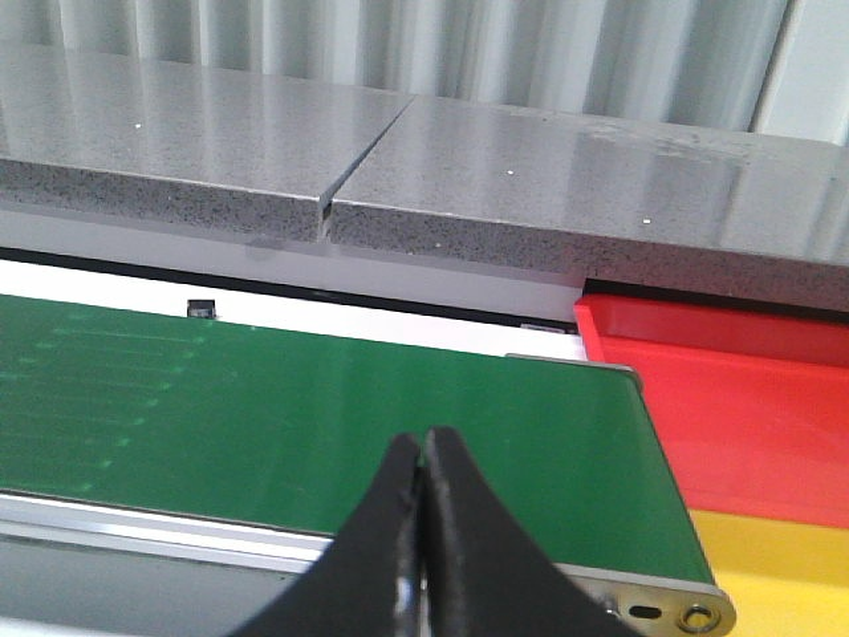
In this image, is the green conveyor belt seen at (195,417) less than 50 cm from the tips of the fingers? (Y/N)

Y.

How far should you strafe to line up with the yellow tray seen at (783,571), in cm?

Right by 18.1 cm.

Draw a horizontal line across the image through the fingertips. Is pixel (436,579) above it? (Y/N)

N.

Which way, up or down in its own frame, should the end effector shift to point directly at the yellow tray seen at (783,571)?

Down.

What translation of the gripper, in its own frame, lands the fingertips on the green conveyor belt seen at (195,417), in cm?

Left by 10.8 cm, down by 8.5 cm and forward by 16.6 cm.

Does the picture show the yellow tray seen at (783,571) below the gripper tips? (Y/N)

Y.

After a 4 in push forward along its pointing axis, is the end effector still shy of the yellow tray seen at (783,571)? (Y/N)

Y.

